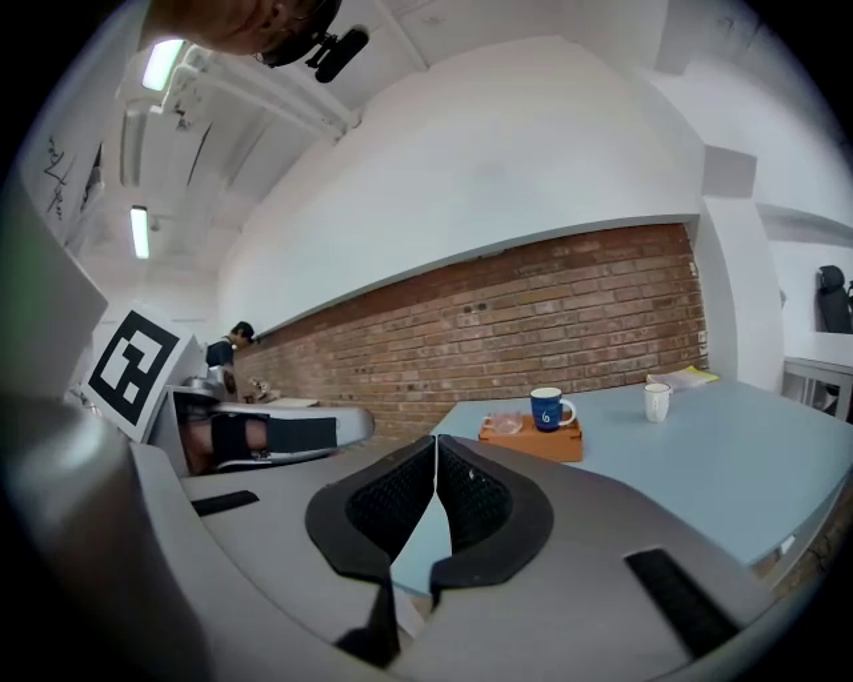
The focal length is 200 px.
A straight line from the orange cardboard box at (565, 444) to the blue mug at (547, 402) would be 0.104 metres long.
